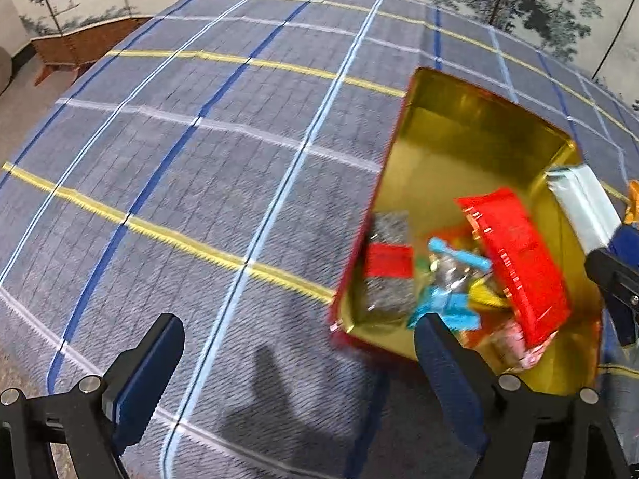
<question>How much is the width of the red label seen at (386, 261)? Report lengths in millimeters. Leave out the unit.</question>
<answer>18</answer>
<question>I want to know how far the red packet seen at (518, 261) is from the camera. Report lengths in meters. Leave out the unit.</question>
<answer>0.161</answer>
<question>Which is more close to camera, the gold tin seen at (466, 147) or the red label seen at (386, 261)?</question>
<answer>red label</answer>
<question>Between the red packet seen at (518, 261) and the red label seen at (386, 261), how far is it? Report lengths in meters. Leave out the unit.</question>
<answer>0.088</answer>
